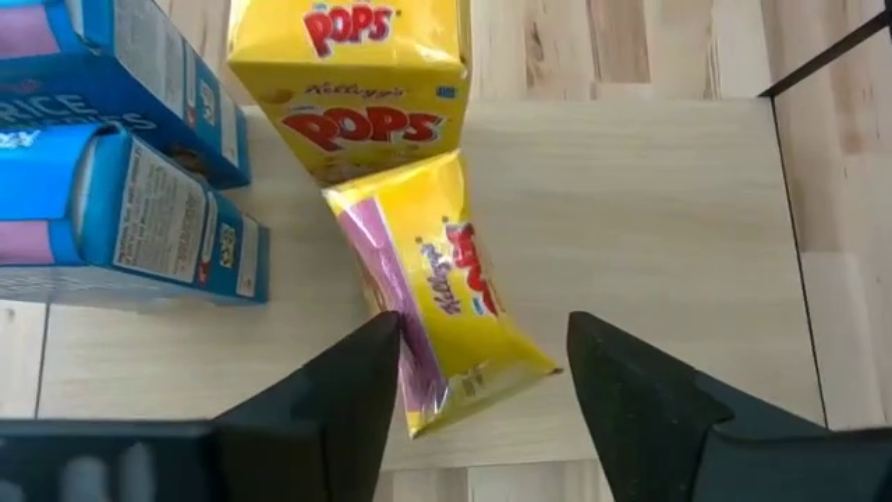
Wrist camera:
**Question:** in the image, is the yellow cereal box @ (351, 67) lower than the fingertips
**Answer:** no

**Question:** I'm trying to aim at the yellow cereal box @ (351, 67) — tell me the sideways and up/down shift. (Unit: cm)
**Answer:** left by 3.8 cm, up by 6.2 cm

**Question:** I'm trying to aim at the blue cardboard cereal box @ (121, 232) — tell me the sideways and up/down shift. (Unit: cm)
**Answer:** left by 10.0 cm, up by 1.9 cm

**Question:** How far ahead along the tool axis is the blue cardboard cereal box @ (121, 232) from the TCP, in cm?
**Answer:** 2.1 cm

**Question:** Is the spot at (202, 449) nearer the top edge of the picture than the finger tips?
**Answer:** no

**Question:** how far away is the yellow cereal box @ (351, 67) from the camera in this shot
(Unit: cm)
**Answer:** 12.8 cm

